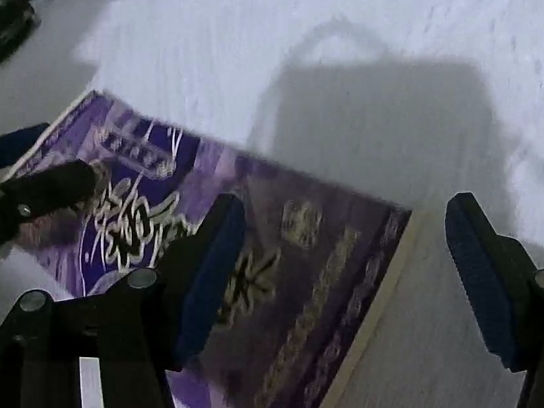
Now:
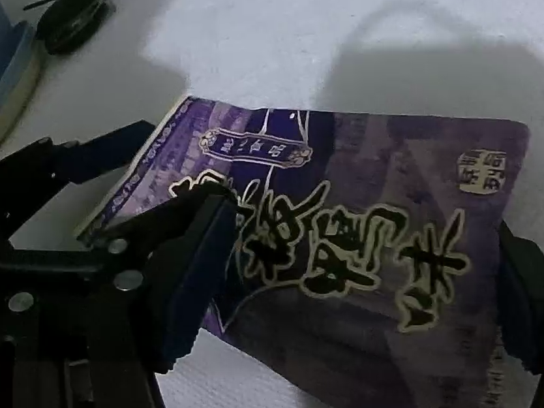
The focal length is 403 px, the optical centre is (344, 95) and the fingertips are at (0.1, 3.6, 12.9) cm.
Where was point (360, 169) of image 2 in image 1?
[206, 190]
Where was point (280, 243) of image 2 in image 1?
[135, 239]
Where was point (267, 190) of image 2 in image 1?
[133, 191]
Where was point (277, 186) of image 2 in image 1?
[142, 189]
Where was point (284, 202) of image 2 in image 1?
[144, 204]
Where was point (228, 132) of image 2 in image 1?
[118, 132]
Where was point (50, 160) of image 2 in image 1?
out of view
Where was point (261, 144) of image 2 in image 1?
[139, 150]
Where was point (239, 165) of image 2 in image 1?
[119, 164]
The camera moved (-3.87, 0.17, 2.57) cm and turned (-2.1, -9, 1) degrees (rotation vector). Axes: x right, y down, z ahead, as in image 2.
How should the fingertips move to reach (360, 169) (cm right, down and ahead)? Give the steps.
Match in image 1: (206, 190)
Lens distortion: too large to triangulate
Estimated depth ≈ 13.2 cm
Right of the camera = (x - centre x) × depth / focal length = (360 - 344) × 13.2 / 403 = 0.5 cm
Down from the camera = (y - centre y) × depth / focal length = (169 - 95) × 13.2 / 403 = 2.4 cm
From the fingertips = (right, down, depth) - fingertips = (0.5, 2.4, 13.2) - (0.1, 3.6, 12.9) = (0.4, -1.2, 0.3) cm
Between the fingers? maybe
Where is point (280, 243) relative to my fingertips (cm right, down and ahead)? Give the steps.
Match in image 1: (135, 239)
Lens distortion: too large to triangulate
Estimated depth ≈ 12.3 cm
Right of the camera ≈ -2.1 cm
Down from the camera ≈ 4.8 cm
From the fingertips = (right, down, depth) - fingertips = (-2.1, 4.8, 12.3) - (0.1, 3.6, 12.9) = (-2.2, 1.2, -0.6) cm
Between the fingers? maybe
